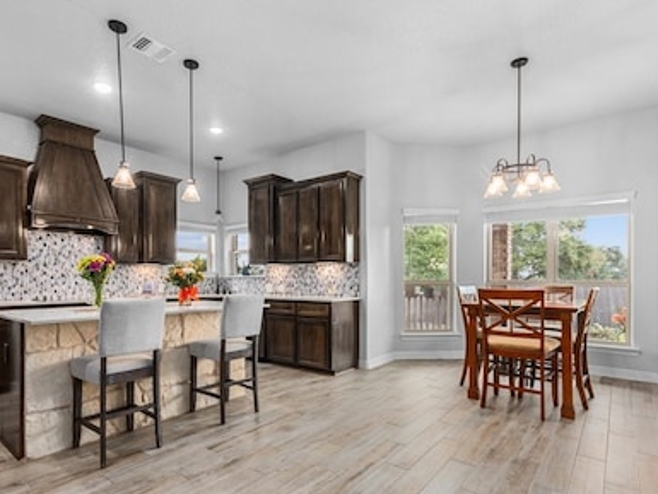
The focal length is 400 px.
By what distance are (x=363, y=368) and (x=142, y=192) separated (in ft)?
12.7

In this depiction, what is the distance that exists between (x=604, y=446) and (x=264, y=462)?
2362 millimetres

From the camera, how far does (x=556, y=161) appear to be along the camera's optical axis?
549 cm

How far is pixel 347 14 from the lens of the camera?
3.10 meters

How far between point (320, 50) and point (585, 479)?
3.60 metres

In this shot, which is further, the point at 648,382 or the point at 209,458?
the point at 648,382

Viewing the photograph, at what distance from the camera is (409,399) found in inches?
152

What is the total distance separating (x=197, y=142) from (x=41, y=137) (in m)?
1.89

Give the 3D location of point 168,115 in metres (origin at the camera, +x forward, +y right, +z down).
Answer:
(4.82, -1.93, -1.52)

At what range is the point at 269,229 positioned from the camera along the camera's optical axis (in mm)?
5934

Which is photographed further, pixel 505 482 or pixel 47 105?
pixel 47 105

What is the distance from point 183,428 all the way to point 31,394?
3.59ft

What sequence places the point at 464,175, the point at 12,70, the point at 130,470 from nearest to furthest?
the point at 130,470 < the point at 12,70 < the point at 464,175

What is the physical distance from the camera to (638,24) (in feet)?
11.0

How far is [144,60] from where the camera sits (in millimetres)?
3619

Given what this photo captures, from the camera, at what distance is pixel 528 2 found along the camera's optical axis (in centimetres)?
304

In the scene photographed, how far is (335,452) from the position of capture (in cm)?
266

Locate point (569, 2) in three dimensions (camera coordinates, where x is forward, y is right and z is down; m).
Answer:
(3.06, 1.61, -1.63)

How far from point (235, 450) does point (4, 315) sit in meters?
1.86

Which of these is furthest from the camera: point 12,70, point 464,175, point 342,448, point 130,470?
point 464,175

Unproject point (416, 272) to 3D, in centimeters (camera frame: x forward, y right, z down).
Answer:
(607, 125, 42)

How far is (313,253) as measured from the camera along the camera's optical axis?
18.2 feet

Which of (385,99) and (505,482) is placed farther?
(385,99)
